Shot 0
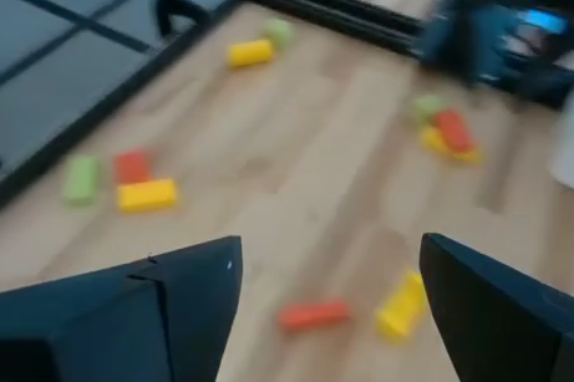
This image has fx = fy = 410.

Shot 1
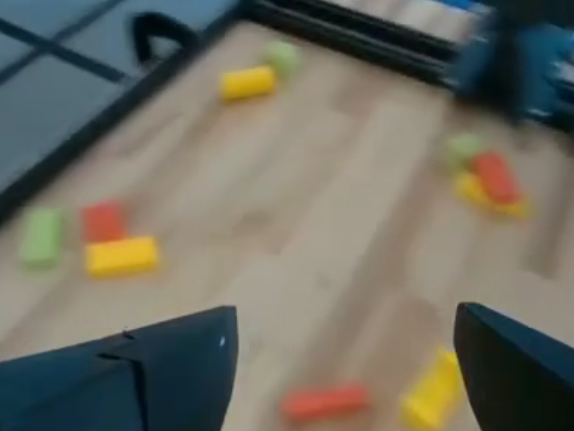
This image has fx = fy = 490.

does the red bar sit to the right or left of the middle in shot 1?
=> right
